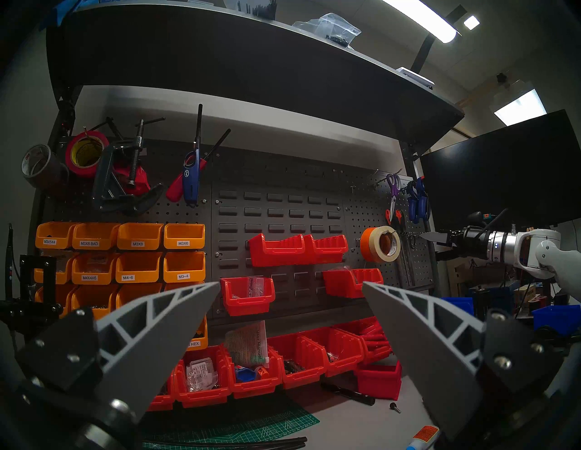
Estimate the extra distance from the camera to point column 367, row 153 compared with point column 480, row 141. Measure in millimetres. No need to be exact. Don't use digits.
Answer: Four hundred eleven millimetres.
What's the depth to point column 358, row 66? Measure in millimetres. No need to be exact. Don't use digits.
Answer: Five hundred ninety-three millimetres.
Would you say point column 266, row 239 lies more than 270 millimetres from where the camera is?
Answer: Yes.
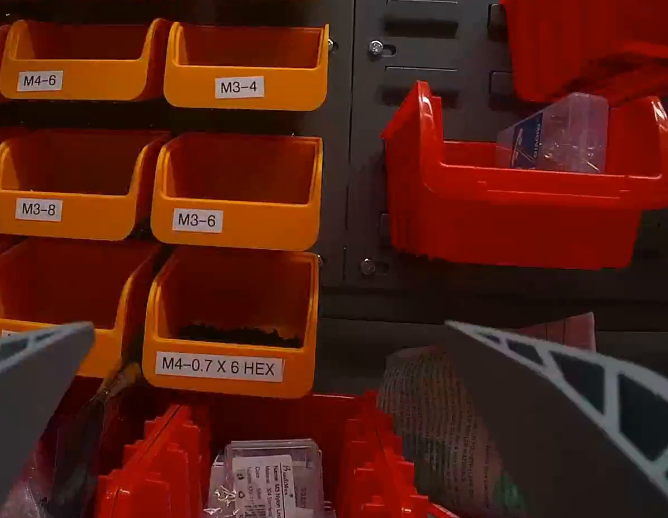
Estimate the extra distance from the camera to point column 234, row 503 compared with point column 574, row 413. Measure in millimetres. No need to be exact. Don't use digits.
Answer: One hundred eighty-eight millimetres.
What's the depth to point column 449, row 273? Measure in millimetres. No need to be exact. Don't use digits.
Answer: Three hundred seventy-one millimetres.
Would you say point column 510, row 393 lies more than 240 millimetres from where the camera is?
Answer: No.
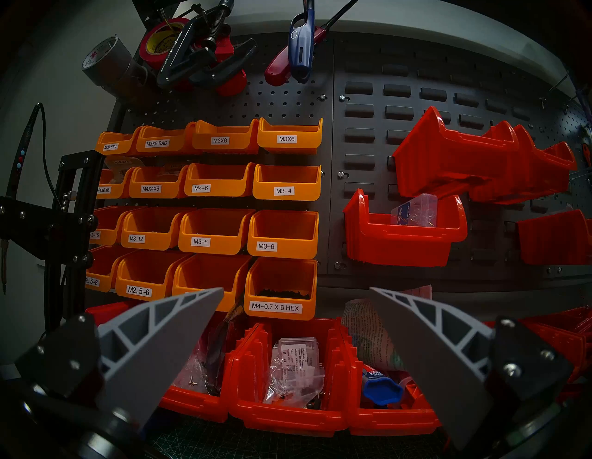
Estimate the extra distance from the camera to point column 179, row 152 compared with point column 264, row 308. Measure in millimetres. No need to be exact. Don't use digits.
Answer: Sixty-two millimetres.
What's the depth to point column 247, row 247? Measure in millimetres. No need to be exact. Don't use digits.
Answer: Three hundred twenty-five millimetres.
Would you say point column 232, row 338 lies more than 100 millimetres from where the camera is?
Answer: Yes.
